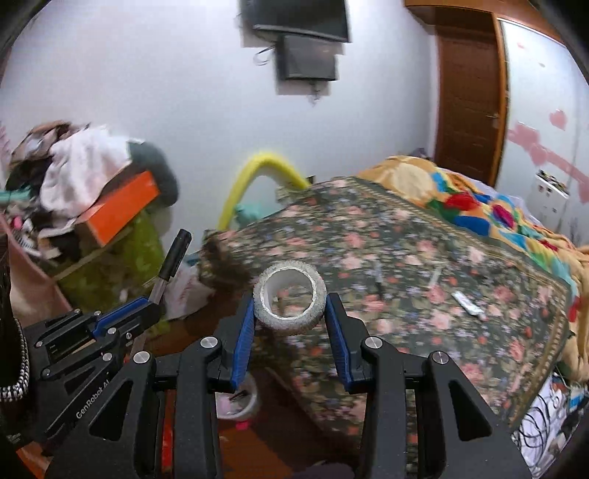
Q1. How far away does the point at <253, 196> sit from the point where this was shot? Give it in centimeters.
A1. 128.8

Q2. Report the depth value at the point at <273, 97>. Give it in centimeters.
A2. 106.3

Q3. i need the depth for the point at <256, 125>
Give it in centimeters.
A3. 109.9

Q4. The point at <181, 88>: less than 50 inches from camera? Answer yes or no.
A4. yes

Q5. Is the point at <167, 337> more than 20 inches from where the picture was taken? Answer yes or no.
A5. yes

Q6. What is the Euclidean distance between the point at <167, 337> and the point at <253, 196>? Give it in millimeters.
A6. 892

